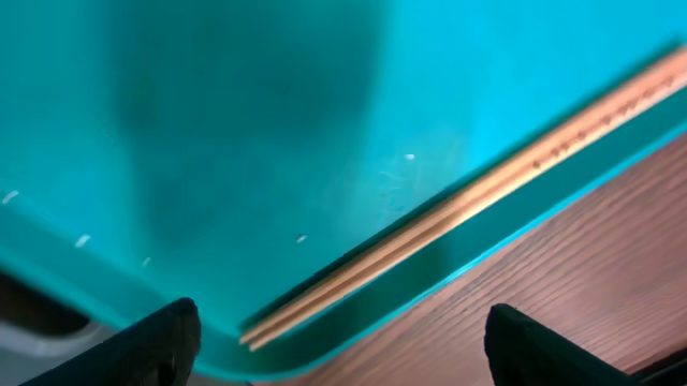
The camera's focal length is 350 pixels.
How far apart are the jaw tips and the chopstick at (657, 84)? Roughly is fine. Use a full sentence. From the fingertips, the distance to the chopstick at (657, 84) comes to 6 inches.
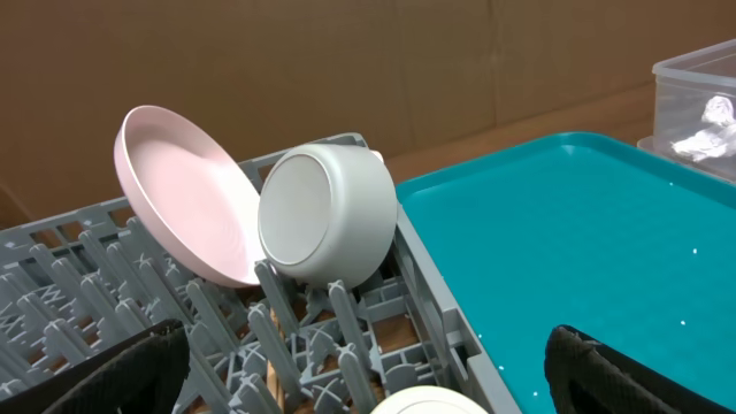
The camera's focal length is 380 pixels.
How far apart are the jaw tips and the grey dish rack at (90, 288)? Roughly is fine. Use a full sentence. From the fingertips, the distance to the grey dish rack at (90, 288) comes to 13 inches.
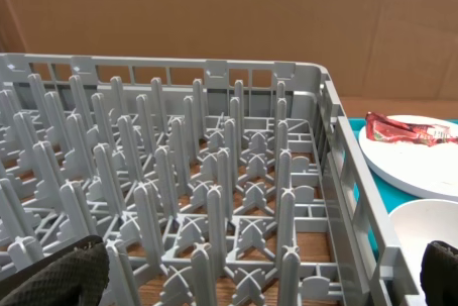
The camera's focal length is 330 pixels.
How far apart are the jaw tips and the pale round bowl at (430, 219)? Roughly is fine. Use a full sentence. From the fingertips, the distance to the pale round bowl at (430, 219) comes to 10 inches.
